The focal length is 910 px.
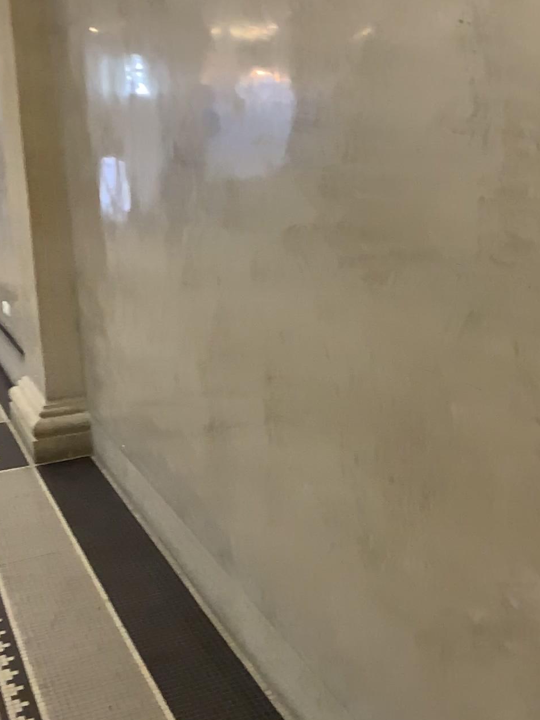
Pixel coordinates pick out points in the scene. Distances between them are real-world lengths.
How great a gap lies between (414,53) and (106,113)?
1.94 m

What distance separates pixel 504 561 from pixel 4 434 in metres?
3.57

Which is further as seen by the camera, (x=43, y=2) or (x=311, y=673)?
(x=43, y=2)

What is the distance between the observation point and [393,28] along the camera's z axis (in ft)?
5.06

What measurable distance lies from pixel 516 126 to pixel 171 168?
1562mm

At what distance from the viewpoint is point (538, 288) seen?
4.29 ft

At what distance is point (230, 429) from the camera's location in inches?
99.1

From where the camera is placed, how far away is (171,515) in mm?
3230

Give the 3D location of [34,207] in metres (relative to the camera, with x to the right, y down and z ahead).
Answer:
(-1.09, -0.70, 4.15)

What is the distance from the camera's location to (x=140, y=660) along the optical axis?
105 inches

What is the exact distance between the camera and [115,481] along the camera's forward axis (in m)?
3.99

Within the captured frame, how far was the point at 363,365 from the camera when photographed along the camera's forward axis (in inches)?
71.0

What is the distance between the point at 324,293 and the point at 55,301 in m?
2.53

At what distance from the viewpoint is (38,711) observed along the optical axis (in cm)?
245

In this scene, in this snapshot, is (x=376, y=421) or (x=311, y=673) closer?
(x=376, y=421)

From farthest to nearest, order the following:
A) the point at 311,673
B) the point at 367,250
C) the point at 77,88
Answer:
the point at 77,88 > the point at 311,673 > the point at 367,250

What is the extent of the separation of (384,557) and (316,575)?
35 centimetres

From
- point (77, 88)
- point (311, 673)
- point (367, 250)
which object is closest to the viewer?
point (367, 250)

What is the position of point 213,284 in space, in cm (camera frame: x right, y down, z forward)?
(-15, -21, 250)

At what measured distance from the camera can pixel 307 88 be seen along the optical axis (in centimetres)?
185

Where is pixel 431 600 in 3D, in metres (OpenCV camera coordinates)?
(0.29, 0.44, 1.69)

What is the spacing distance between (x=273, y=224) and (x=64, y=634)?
4.94 ft
